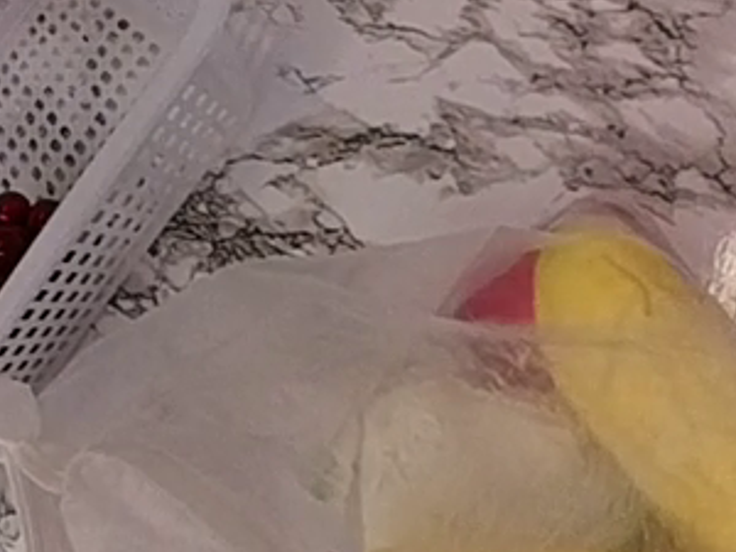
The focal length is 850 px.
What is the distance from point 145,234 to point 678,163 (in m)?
0.242

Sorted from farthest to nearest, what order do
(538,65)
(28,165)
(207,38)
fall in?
(28,165) > (538,65) > (207,38)

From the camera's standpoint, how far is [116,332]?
0.398m

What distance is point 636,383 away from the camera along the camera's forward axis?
0.693ft

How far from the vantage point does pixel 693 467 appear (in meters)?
0.200

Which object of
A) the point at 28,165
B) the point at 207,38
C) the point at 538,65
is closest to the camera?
the point at 207,38

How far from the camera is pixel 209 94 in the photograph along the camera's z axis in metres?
0.369

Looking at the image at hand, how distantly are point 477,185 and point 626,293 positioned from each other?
14.5cm

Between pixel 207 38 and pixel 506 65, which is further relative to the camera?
pixel 506 65

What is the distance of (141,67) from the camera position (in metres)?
0.434

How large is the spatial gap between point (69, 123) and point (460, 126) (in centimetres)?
22.2

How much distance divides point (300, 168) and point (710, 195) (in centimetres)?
18.4

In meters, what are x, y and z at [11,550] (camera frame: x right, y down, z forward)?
(-0.188, 0.148, 0.407)

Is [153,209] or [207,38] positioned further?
[153,209]

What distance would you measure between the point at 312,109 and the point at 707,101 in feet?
0.595

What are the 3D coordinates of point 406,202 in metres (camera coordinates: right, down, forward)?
(0.017, -0.032, 0.370)

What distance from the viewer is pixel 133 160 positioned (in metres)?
0.308

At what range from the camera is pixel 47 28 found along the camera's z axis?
47.1 cm

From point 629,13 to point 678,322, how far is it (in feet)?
0.620

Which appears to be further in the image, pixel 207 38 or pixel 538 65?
pixel 538 65

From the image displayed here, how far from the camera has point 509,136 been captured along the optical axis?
0.358 m

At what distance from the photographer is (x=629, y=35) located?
34.7 cm

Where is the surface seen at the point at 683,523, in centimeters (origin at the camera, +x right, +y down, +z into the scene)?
(8.1, 6.3, 20.1)
